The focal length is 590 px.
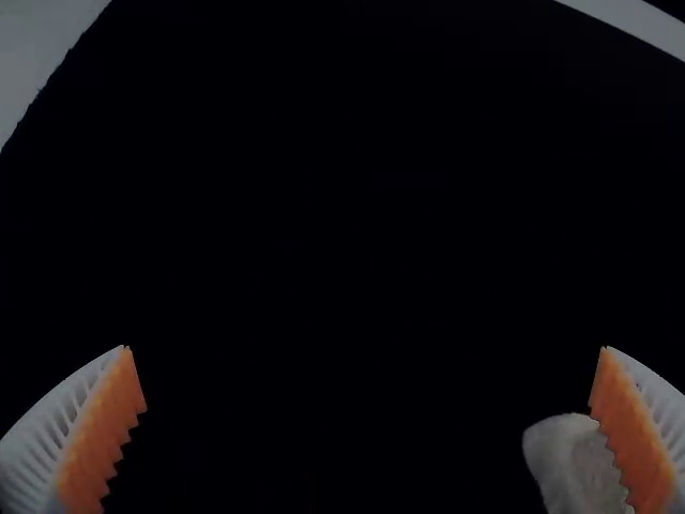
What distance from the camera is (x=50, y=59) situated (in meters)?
0.32

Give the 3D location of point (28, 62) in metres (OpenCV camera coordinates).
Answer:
(-0.243, -0.144, 0.319)

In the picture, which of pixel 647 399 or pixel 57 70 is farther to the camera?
pixel 57 70

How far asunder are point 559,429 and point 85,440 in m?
0.20

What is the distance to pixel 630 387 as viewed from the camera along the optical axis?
9.1cm

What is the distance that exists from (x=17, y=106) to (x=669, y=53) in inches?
29.98

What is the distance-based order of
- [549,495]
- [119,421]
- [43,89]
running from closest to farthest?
[119,421], [549,495], [43,89]

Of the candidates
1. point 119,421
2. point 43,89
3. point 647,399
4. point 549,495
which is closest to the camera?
point 647,399

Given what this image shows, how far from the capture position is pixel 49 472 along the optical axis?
0.08m

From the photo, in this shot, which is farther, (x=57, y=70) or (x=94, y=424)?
(x=57, y=70)

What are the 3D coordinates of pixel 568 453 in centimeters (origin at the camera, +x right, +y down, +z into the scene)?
(8.2, 7.8, 22.5)

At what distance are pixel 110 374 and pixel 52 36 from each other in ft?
1.15

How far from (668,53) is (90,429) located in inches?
31.29

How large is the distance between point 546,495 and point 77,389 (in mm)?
190

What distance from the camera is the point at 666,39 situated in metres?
0.71

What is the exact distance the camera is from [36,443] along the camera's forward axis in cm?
8.7

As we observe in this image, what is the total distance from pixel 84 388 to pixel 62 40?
0.34m

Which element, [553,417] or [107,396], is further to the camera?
[553,417]

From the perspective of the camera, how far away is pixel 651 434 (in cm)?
8.1

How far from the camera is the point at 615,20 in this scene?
0.66 metres

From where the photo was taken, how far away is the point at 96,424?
100 millimetres

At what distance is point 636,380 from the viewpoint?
9.1cm

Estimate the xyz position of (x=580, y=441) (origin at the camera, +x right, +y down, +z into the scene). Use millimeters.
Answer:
(88, 74, 228)
